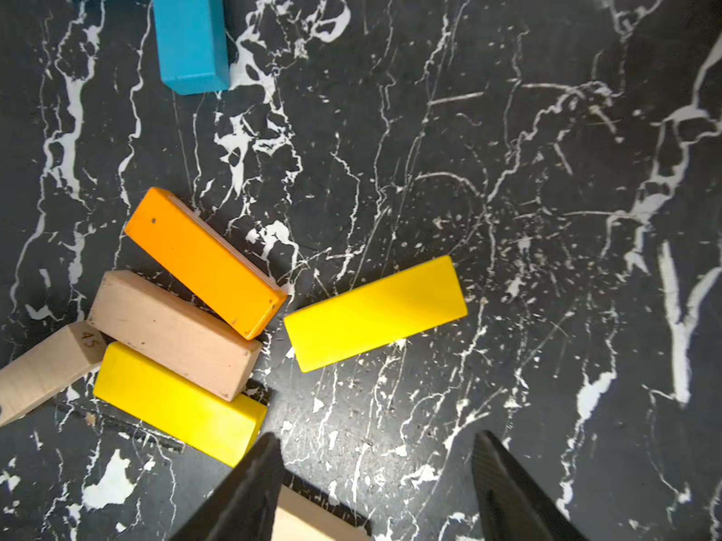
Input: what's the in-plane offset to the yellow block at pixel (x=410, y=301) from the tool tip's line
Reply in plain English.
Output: Shift 1.5 centimeters right and 0.9 centimeters up.
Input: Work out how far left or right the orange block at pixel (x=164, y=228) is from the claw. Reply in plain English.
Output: Best guess: 11.4 centimeters left.
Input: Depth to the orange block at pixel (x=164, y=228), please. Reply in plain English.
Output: 15.9 centimeters, roughly.
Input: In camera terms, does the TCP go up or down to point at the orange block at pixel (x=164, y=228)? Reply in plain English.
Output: Up, in its own frame.
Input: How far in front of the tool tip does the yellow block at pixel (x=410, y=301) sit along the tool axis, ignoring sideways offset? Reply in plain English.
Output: It's 6.7 centimeters.
